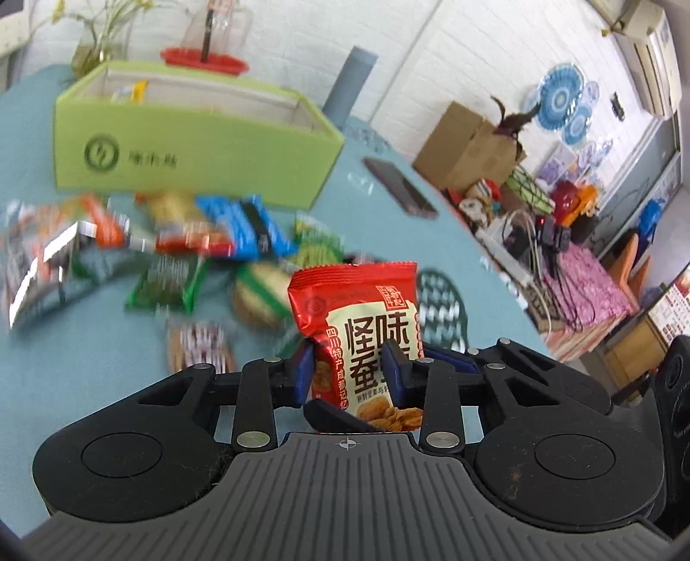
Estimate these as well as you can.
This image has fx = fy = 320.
I want to know how far the dark patterned mat located at <440, 307> is from the camera. Use a full sentence.
Answer:
The picture puts the dark patterned mat located at <440, 307> at a depth of 13.4 inches.
How far does the red snack bag located at <358, 311> lie from the point of view of this shot? Use a full sentence.
Answer:
Measured from the camera, the red snack bag located at <358, 311> is 5.9 inches away.
How far away does the green open box located at <190, 147> sit from the point where this was shot? Use a full sentence.
Answer:
From the lens, the green open box located at <190, 147> is about 9.4 inches away.
Estimate depth: the spot at <226, 292>. Use a full sentence.
Answer:
From where the picture was taken, the spot at <226, 292> is about 9.0 inches away.
Of the two, the dark phone located at <399, 186> and the teal table located at <78, 328>, which is closest to the camera? Use a full sentence.
Answer:
Looking at the dark phone located at <399, 186> and the teal table located at <78, 328>, the camera sits closer to the teal table.
How far does the camera sit from the spot at <463, 122>? Use a full sentence.
Answer:
Along the camera's viewing axis, the spot at <463, 122> is 32.1 inches out.
